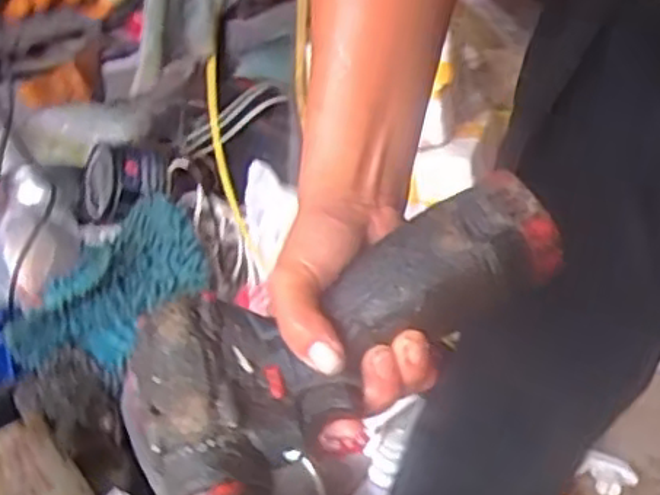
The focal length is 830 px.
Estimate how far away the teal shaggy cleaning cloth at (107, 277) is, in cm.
104.4
